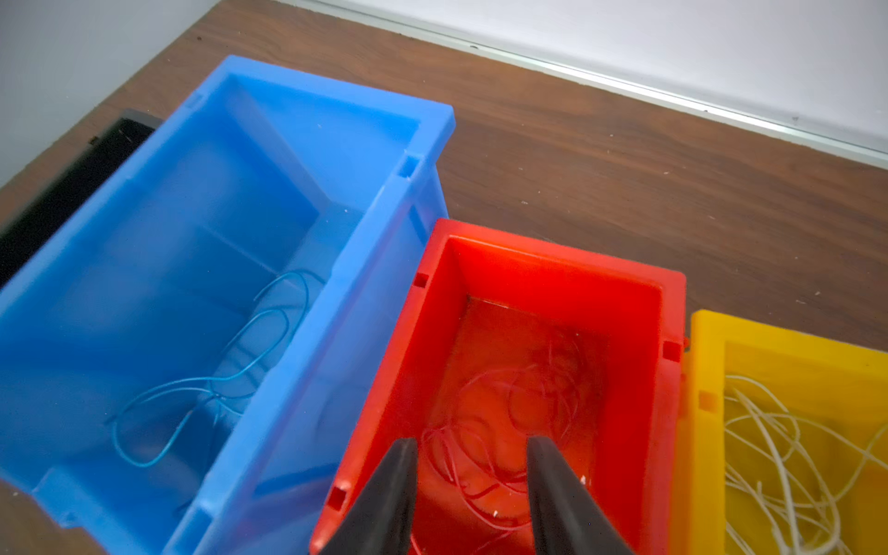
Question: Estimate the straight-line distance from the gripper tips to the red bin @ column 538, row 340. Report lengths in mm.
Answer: About 129 millimetres.

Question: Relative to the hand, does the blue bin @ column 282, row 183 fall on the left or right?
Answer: Left.

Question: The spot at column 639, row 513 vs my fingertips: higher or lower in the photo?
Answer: Lower.

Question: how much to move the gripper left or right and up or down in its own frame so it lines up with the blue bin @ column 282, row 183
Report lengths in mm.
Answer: Left by 135 millimetres, then up by 43 millimetres.

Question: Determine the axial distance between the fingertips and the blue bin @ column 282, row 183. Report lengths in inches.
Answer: About 7.0 inches.

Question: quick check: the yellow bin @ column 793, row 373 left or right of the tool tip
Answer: Right.

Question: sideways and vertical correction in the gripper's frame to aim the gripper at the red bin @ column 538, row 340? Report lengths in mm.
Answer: Right by 53 millimetres, then down by 41 millimetres.

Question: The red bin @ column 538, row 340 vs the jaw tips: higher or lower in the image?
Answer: Higher.

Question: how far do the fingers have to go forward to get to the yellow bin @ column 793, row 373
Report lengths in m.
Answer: About 0.045 metres.

